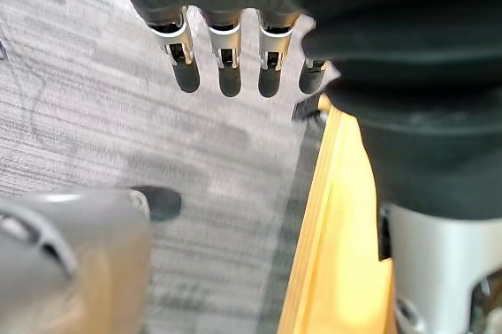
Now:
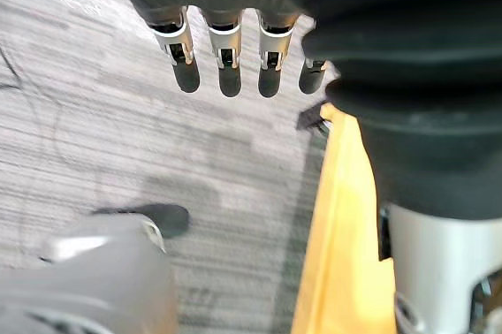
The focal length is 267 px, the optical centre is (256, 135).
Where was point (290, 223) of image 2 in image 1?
[282, 211]
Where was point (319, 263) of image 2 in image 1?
[309, 250]
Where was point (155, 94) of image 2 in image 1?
[151, 76]
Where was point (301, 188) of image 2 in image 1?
[295, 178]
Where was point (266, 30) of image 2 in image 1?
on the gripper
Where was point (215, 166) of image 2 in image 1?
[208, 151]
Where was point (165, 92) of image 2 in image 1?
[162, 74]
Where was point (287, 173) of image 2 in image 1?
[282, 163]
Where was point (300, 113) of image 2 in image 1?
[297, 104]
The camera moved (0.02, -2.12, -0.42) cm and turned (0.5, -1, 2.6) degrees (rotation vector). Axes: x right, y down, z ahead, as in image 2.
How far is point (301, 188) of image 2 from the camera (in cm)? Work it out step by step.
In image 1: (295, 178)
Lens distortion: small
Without the rotation = (295, 178) rotated by (-0.5, 1, -2.6) degrees = (302, 179)
Parallax in y = 179 - 188 = -9 px, too small to triangulate
Depth ≈ 61.0 cm
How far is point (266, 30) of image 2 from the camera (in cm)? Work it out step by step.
In image 1: it moves with the camera, so can't triangulate
Depth ≈ 13.3 cm
